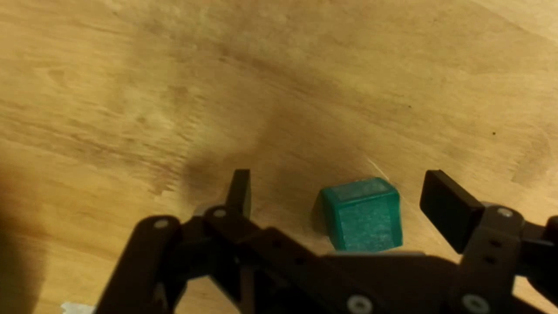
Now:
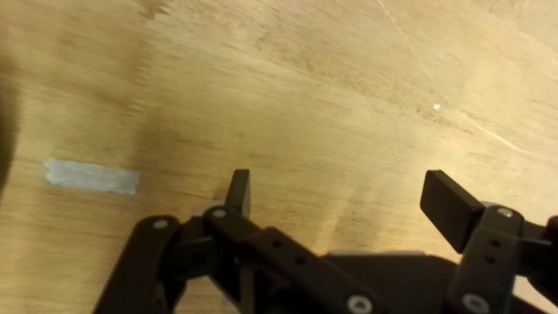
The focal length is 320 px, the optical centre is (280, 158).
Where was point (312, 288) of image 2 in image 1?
on the gripper
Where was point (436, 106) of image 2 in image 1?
hidden
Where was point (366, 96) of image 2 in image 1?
hidden
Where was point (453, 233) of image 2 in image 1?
on the gripper
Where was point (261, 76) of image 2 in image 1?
hidden
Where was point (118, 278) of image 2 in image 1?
on the gripper
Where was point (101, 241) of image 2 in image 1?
out of view
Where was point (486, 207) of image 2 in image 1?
on the gripper
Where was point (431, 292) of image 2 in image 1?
on the gripper
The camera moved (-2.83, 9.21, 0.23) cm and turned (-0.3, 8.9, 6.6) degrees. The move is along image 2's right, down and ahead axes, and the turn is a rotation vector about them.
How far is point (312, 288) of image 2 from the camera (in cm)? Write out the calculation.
Same point in image 1: it moves with the camera, so can't triangulate
Depth ~ 7.3 cm
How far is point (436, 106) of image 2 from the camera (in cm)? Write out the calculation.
Same point in image 1: hidden, so can't triangulate
Depth ~ 21.3 cm
